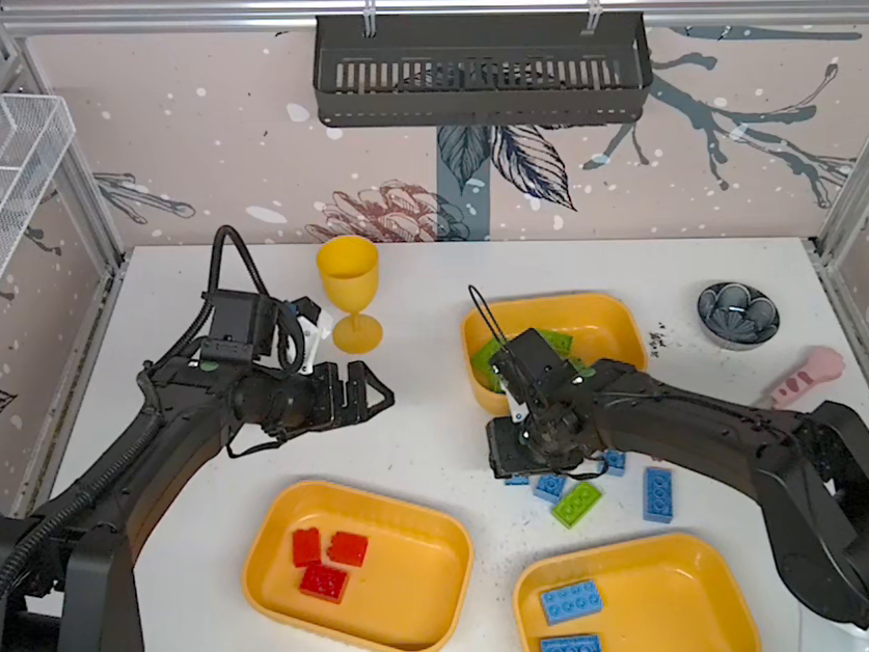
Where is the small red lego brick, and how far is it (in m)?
(305, 544), 0.910 m
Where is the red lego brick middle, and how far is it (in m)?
(347, 548), 0.902 m
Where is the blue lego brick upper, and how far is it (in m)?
(586, 651), 0.814 m
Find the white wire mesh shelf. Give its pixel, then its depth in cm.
(20, 141), 94.9 cm
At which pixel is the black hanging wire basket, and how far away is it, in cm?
(368, 74), 97.2 cm
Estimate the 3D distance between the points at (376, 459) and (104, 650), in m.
0.56
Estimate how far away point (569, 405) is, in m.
0.71
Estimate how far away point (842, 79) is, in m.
1.07
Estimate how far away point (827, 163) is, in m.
1.19
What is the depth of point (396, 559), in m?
0.91
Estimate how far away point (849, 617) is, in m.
0.51
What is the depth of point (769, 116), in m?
1.12
